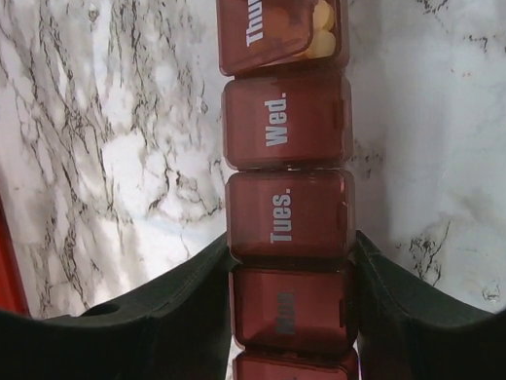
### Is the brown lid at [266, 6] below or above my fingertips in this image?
above

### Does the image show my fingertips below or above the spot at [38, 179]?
below

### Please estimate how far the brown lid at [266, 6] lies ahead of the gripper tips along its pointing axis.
about 0.025 m

